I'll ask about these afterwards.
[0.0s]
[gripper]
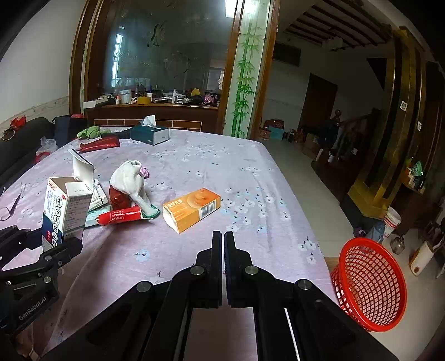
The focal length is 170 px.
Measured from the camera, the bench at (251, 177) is 0.45 m away.
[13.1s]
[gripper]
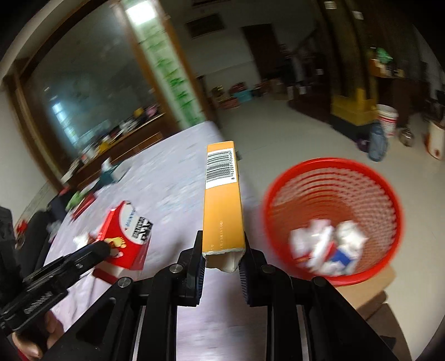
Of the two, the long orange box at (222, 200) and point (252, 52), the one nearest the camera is the long orange box at (222, 200).
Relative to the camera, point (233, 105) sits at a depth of 3.78 m.
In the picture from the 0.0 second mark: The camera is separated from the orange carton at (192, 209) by 0.28 m.
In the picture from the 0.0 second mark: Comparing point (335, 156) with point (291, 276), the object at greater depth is point (335, 156).
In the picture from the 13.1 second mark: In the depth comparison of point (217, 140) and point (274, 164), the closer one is point (217, 140).
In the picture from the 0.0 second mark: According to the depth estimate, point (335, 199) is 1.99 m from the camera.
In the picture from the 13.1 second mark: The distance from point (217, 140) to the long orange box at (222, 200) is 0.47 m.
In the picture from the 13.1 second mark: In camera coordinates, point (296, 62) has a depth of 2.09 m.
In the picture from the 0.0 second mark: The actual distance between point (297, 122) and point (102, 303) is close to 5.07 m.
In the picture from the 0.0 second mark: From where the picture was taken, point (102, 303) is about 0.14 m away.
